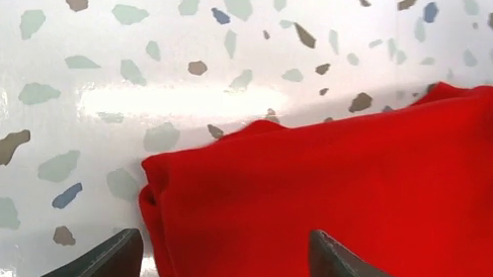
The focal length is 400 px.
how much left or right till im lined up with the red cloth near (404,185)
Answer:
10.4 cm to the right
Along the approach direction, how far is the red cloth past the fingertips?
Answer:
about 7.1 cm
